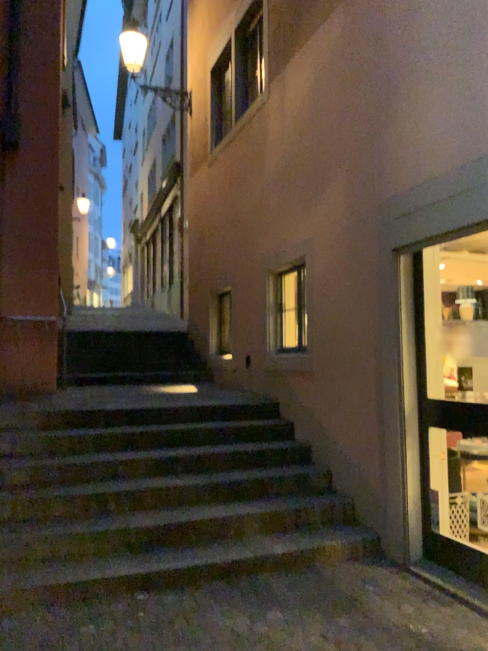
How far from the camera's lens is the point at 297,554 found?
368 centimetres

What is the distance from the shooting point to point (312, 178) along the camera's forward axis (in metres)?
4.95

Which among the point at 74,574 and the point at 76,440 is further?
the point at 76,440

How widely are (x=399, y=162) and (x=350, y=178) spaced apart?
0.64m

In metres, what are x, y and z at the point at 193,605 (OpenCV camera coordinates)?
(-0.28, 1.61, 3.05)

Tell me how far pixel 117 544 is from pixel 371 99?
368 cm

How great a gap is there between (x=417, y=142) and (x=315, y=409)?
2391 millimetres

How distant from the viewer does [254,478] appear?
174 inches

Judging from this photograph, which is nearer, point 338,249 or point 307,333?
point 338,249

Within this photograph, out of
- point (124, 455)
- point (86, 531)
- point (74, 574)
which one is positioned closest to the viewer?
point (74, 574)

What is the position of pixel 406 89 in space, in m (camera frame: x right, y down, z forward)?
(1.12, -1.57, 3.71)

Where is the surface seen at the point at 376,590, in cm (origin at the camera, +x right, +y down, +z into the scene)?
(80, 163, 327)

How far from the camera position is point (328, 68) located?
4.79 meters

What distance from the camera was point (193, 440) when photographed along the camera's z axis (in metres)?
4.86

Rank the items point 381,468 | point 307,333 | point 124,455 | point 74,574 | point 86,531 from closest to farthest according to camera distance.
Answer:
point 74,574, point 86,531, point 381,468, point 124,455, point 307,333

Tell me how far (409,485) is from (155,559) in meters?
1.77

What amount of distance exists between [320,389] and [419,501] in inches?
51.2

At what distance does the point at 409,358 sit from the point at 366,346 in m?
0.44

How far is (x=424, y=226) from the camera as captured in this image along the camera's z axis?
3.41m

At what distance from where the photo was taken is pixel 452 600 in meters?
3.13

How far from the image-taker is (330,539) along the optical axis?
12.6 feet

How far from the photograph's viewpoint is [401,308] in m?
3.73

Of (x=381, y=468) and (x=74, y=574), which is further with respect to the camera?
(x=381, y=468)
